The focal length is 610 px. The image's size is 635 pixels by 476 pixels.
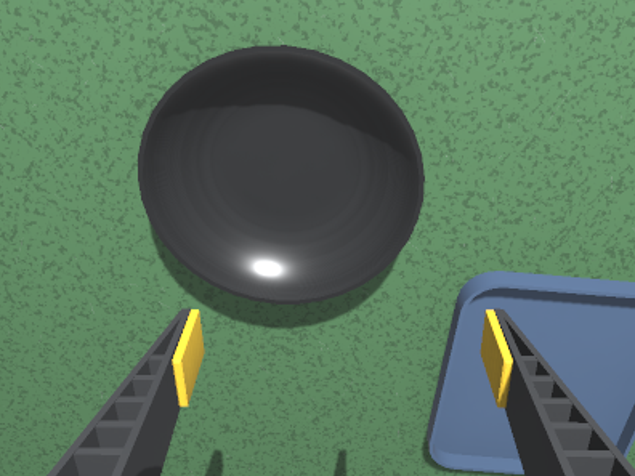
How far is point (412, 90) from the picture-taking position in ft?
1.136

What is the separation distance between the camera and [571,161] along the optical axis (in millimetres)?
364

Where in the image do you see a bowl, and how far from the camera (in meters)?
(281, 175), 0.373 meters

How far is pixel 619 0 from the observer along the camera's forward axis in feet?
1.038

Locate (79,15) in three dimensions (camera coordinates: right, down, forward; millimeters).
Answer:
(-130, -122, 333)

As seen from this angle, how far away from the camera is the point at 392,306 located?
1.398ft

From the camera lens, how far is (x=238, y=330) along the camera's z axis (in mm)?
443

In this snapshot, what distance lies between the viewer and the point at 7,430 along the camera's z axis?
1.658ft

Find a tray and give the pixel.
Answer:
(576, 337)

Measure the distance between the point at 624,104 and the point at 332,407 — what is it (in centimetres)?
29.7

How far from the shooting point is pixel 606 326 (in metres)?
0.423

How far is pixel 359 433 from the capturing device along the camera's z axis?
491mm

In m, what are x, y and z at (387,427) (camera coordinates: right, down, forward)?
(0.055, 0.149, 0.487)
